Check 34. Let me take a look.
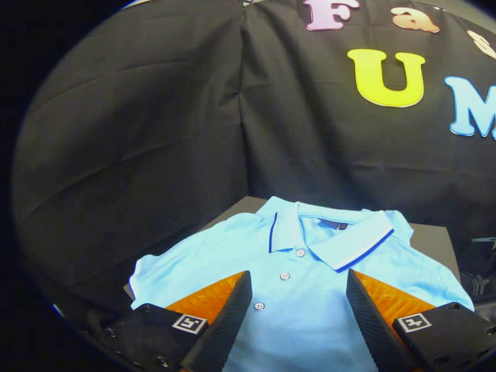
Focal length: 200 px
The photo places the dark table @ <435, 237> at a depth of 18.3 cm.
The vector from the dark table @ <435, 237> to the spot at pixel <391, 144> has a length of 62.4 cm.
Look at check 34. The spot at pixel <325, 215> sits 27.7 cm from the camera.
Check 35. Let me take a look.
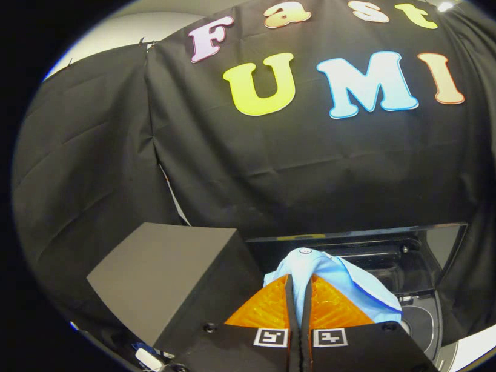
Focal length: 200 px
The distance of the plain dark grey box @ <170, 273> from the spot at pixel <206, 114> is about 88.5 cm.
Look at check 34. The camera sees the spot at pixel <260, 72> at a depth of 78.8 cm.
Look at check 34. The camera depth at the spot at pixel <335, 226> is 24.8 cm.
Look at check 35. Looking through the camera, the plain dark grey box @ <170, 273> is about 29.1 cm away.
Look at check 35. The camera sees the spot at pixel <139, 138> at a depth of 98.5 cm.
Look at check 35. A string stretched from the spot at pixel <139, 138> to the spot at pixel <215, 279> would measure 101.3 cm.
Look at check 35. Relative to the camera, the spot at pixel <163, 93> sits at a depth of 96.3 cm.
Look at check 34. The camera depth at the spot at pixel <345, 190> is 81.0 cm.
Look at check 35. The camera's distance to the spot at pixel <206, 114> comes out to 95.7 cm.
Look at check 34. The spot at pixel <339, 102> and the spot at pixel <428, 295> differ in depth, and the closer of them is the spot at pixel <428, 295>.
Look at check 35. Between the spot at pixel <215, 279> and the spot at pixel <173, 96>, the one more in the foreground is the spot at pixel <215, 279>.
